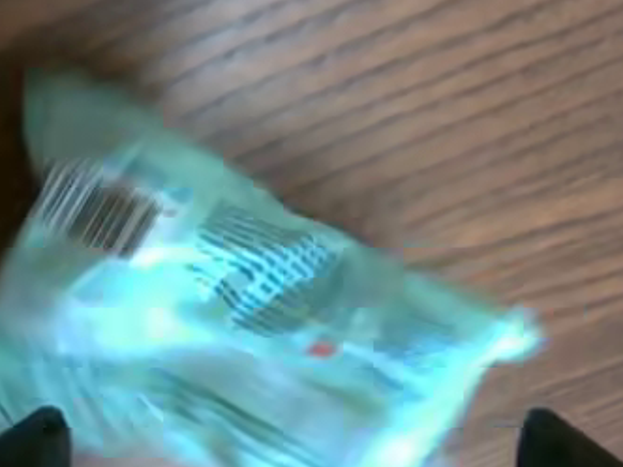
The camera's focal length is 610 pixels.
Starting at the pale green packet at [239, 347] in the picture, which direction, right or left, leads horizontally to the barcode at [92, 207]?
Left.

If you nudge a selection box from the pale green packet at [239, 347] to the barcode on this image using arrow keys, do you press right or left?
Left.

